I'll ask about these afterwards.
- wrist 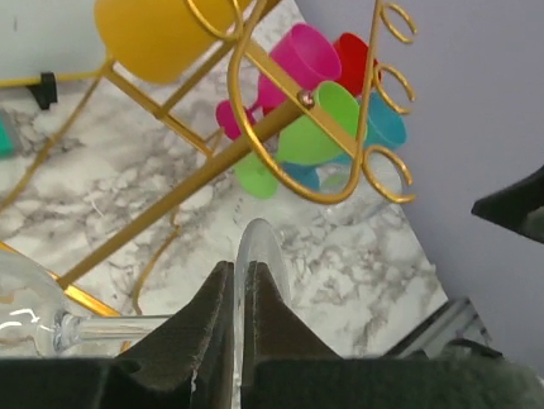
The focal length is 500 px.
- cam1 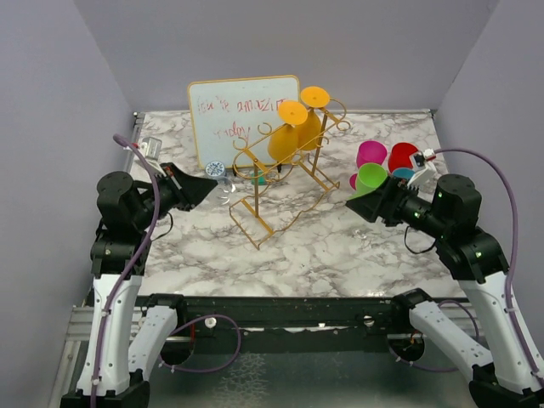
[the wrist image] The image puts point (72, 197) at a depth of 49.7 centimeters.
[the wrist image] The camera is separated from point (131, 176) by 55.4 centimeters.
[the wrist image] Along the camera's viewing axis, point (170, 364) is 7.4 centimeters out.
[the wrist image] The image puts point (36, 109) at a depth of 51.1 centimeters.
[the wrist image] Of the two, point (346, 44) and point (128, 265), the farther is point (346, 44).
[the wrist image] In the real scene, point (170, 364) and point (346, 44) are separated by 67.1 centimeters, point to point.
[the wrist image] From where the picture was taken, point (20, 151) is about 47.2 centimeters away.
